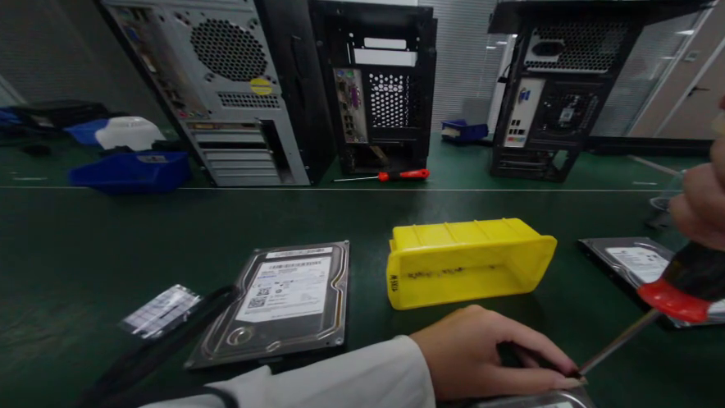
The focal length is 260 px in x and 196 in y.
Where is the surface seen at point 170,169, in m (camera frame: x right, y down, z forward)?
(-0.326, -0.081, 0.557)

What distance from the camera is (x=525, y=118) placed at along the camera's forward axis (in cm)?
43.6

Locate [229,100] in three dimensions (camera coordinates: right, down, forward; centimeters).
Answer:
(-18.8, -20.4, 44.5)

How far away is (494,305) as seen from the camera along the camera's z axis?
222 mm

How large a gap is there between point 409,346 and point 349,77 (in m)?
0.495

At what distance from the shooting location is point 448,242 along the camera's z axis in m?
0.211

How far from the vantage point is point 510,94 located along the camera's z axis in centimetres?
42.0

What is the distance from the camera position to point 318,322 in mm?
218

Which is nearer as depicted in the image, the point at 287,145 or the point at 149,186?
the point at 287,145

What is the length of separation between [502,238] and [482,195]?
33.4 centimetres

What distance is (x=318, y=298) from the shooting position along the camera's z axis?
9.46 inches

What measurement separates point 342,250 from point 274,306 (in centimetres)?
9.1

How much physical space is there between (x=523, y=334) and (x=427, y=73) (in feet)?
1.610

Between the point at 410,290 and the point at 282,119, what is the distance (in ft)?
1.301

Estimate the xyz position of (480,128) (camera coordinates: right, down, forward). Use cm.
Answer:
(38.5, -33.5, 78.2)

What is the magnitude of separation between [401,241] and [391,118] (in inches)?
14.40

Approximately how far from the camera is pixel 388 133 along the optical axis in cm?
51.1

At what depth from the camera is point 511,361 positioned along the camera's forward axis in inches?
6.92

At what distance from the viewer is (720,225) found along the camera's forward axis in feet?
0.205
